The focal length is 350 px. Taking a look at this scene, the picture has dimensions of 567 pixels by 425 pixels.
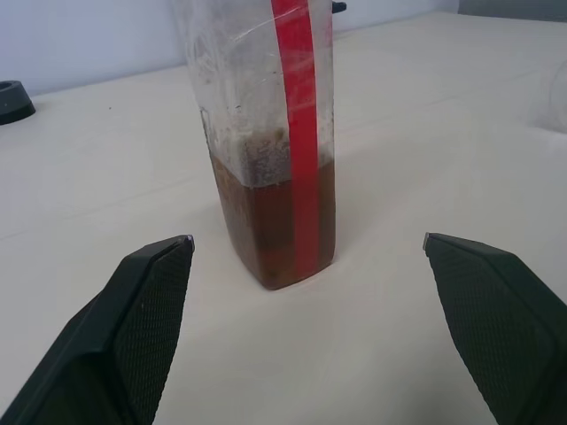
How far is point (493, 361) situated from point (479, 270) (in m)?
0.02

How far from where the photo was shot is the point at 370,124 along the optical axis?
0.998 ft

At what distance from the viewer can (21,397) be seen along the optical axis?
0.174 ft

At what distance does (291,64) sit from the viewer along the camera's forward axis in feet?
0.39

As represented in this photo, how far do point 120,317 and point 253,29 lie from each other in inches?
3.62

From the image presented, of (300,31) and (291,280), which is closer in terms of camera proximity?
(300,31)

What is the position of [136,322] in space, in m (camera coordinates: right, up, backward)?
(-0.027, -0.020, -0.064)

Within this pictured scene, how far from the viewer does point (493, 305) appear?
2.79 inches

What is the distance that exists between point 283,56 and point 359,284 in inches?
4.19

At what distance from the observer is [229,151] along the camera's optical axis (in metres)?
0.14

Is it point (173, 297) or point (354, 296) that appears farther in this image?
point (354, 296)

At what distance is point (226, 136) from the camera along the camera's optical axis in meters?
0.13

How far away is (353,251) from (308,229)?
0.126 feet

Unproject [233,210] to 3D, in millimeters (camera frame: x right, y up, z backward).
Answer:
(-24, 2, -163)

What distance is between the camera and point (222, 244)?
0.20 meters

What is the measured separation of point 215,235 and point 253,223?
2.50 inches

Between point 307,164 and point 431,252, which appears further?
point 307,164

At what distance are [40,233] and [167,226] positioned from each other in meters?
0.09

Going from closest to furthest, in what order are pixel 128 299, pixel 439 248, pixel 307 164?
pixel 128 299 < pixel 439 248 < pixel 307 164

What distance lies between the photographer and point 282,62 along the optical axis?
4.57 inches

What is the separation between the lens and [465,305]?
3.20 inches

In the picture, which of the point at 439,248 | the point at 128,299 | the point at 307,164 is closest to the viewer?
the point at 128,299

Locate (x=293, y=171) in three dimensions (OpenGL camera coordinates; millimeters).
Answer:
(4, 18, -139)
